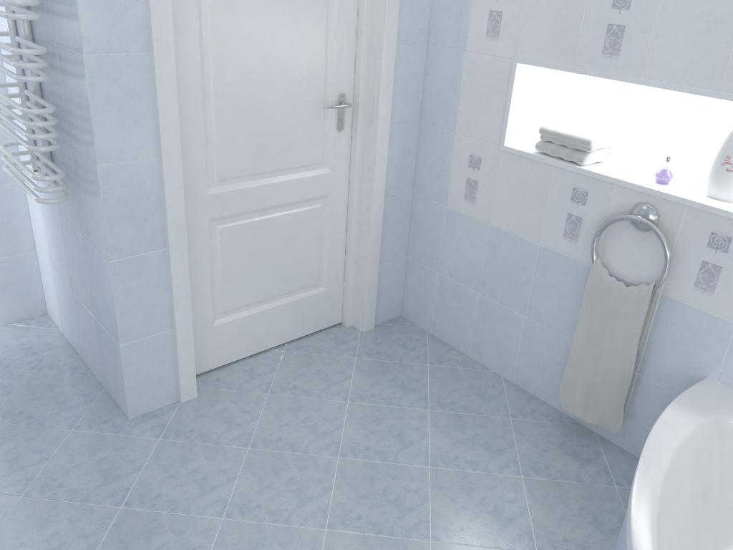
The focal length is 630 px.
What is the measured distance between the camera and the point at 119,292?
221cm

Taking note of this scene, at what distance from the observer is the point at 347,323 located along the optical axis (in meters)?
3.15

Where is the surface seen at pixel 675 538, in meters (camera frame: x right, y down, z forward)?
(0.89, 0.76, 1.82)

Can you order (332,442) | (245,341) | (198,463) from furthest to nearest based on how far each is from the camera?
(245,341)
(332,442)
(198,463)

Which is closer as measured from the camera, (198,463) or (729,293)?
(729,293)

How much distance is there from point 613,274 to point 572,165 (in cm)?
42

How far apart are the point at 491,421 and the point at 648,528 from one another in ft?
3.46

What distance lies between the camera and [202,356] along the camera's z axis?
2.69 meters

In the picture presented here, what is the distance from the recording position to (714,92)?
190 cm

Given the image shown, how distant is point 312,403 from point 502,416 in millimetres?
777

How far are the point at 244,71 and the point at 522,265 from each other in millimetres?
1331

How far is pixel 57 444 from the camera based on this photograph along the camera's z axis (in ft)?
7.50

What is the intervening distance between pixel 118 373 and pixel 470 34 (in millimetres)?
1901

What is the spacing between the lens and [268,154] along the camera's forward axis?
2534 millimetres

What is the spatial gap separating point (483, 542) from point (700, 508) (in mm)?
662

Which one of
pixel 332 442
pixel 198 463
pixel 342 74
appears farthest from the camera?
pixel 342 74

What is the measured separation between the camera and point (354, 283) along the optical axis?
3.08 m

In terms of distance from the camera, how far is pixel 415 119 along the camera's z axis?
9.30ft

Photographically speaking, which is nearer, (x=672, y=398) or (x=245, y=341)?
(x=672, y=398)

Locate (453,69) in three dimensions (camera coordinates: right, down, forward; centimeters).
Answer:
(36, -86, 265)

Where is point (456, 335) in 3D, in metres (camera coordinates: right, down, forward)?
(0.43, 0.29, 3.02)

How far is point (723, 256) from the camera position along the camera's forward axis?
2.00 m

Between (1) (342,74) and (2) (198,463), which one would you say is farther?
(1) (342,74)
